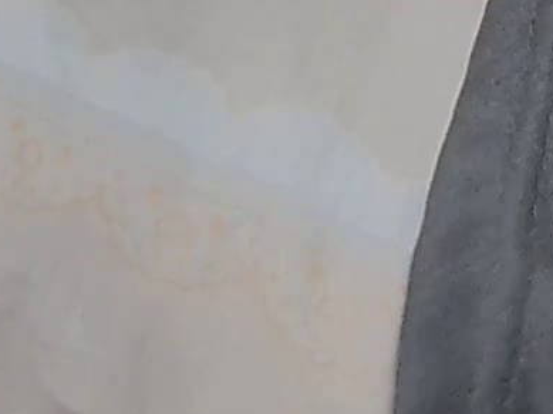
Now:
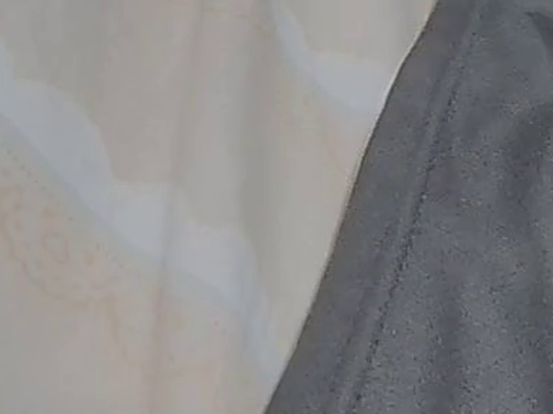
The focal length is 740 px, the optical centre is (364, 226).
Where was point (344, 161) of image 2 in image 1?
out of view
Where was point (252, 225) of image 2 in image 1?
out of view
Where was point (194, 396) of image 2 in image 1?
out of view
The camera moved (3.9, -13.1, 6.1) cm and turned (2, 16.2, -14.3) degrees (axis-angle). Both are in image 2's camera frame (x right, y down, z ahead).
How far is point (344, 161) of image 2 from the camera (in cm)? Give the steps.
Match in image 1: out of view, so can't triangulate
Estimated depth ≈ 18.0 cm
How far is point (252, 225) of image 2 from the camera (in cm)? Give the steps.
Match in image 1: out of view, so can't triangulate
Estimated depth ≈ 15.5 cm
